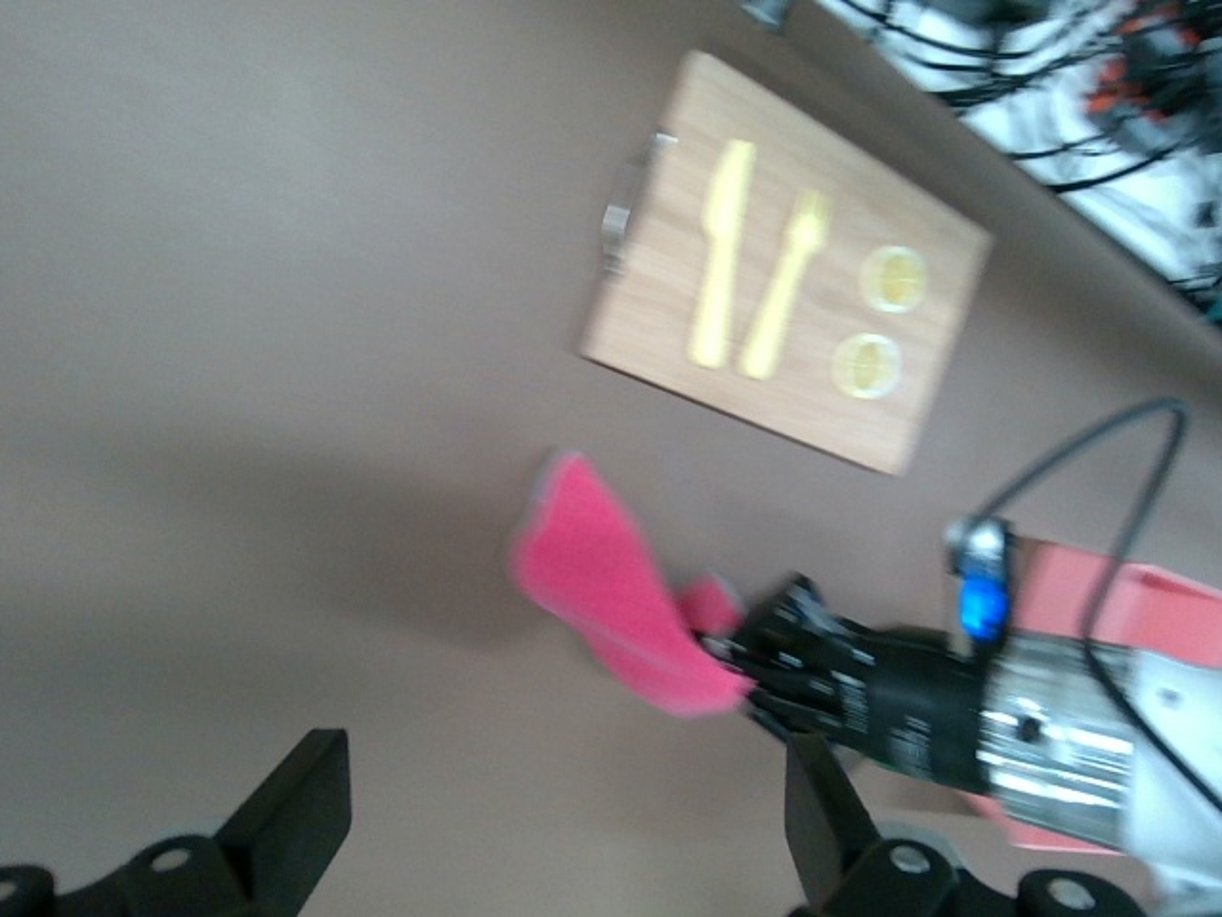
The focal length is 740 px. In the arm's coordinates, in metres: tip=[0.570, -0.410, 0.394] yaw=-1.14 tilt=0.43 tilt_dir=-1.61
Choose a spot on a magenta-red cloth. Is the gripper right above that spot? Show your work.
Magenta-red cloth: pixel (583, 562)
Spot straight below the gripper: (386, 415)
Offset right in the picture ~ 0.132 m
Offset up in the picture ~ -0.124 m
Picture right, in the arm's axes = (cos(yaw), sin(yaw)) = (cos(-1.14), sin(-1.14)) = (0.418, -0.909)
Picture up, in the arm's axes = (-sin(yaw), cos(yaw)) = (0.909, 0.418)
Move = offset right * picture right + offset up * picture up = 0.132 * (0.418, -0.909) + (-0.124) * (0.909, 0.418) = (-0.058, -0.172) m
Goal = tip + move = (0.570, -0.410) + (-0.058, -0.172) = (0.512, -0.582) m
Length of the move = sqrt((-0.058)**2 + (-0.172)**2) = 0.182 m
Lined up (within 0.02 m)? 0.182 >= 0.02, so no
